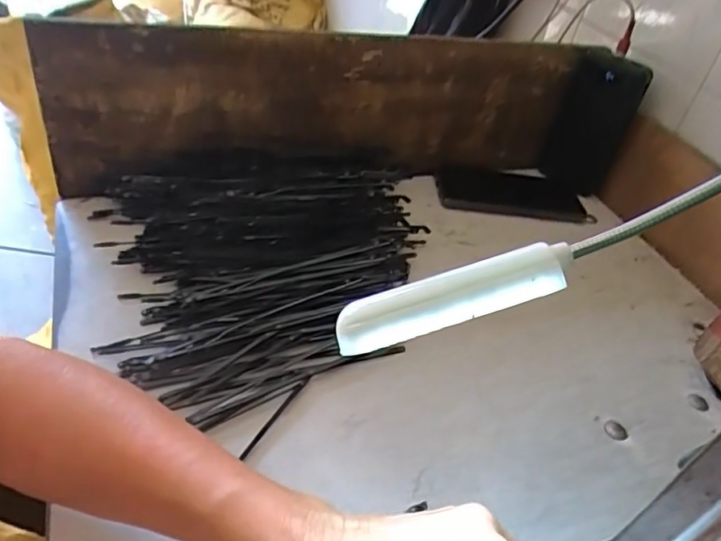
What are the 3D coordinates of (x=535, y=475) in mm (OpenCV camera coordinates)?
(119, 139, 384)

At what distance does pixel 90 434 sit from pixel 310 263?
0.26 m

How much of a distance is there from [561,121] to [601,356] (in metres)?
0.32

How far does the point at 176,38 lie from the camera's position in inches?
18.52

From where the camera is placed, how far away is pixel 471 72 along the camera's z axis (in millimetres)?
604

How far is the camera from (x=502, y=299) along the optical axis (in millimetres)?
199

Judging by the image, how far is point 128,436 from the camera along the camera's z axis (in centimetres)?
25.6

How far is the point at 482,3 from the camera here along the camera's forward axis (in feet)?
2.68

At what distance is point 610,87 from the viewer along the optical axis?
0.62 m

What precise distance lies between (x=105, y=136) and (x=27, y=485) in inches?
12.46

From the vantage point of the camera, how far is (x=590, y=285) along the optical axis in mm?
538

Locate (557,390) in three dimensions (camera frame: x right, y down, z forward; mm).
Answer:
(153, 93, 439)

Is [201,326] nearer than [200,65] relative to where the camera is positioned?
Yes

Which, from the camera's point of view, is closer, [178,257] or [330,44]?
[178,257]

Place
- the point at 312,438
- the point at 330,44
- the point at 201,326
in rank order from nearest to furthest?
the point at 312,438
the point at 201,326
the point at 330,44

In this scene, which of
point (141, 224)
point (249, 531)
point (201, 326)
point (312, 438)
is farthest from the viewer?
point (141, 224)

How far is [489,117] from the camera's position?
2.144ft

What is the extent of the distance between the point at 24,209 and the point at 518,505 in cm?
146.1

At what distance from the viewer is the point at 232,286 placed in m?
0.45

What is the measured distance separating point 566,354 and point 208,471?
0.32m

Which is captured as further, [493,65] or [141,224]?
[493,65]

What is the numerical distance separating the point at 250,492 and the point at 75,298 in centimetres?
27.7

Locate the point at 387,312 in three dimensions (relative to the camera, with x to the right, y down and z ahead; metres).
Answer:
(0.009, 0.015, 0.198)
